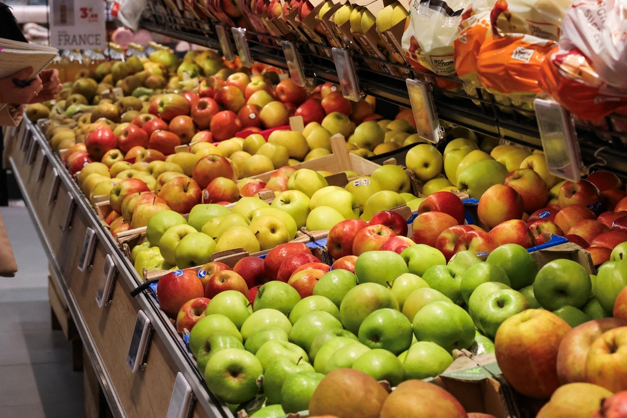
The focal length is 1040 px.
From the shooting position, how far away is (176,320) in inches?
89.3

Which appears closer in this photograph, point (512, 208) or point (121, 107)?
point (512, 208)

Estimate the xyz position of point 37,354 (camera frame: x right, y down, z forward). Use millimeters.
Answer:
(-1283, 678, 4877)

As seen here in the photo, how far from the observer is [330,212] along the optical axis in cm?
278

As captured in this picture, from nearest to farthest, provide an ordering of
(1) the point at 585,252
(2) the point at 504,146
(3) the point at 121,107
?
1. (1) the point at 585,252
2. (2) the point at 504,146
3. (3) the point at 121,107

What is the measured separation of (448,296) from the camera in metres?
2.02

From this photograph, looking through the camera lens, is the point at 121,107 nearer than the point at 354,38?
No

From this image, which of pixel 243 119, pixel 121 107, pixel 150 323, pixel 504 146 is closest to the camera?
pixel 150 323

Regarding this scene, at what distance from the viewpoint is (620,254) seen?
191 centimetres

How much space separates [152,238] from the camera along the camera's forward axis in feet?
9.31

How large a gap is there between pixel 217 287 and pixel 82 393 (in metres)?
2.36

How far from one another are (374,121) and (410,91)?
1272 millimetres

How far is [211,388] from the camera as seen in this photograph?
6.06 feet

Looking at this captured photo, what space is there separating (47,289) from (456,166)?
3470 millimetres

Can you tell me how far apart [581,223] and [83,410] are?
2621 millimetres

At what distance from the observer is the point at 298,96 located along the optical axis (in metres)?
4.08

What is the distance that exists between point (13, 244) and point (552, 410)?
5797 millimetres

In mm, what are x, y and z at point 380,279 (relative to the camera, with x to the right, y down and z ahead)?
(137, 143, 2100)

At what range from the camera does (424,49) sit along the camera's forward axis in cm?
206

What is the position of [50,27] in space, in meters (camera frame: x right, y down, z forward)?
(-1.42, -0.99, 5.74)

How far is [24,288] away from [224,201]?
3025 mm

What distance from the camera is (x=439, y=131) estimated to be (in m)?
2.26

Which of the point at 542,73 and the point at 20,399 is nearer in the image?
the point at 542,73
